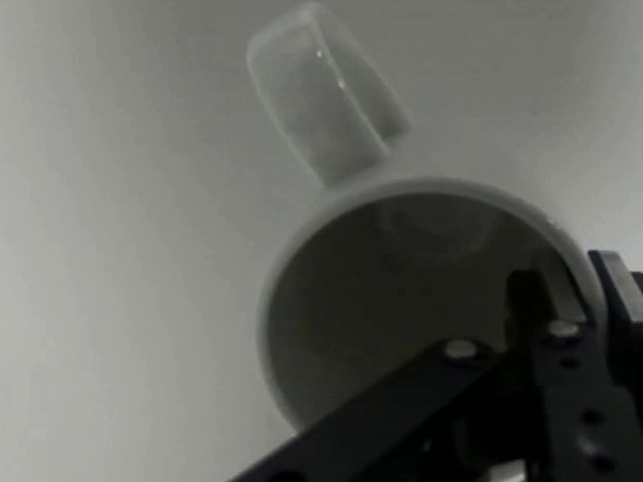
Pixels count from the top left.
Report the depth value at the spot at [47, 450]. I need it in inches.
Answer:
Around 12.9 in.
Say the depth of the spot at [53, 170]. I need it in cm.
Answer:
Around 29.4 cm.
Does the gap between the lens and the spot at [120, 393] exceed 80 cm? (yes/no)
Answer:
No.
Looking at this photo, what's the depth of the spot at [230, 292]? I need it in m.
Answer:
Around 0.316 m.
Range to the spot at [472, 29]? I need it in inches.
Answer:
Around 11.7 in.
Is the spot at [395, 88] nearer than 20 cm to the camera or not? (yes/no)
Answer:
No.
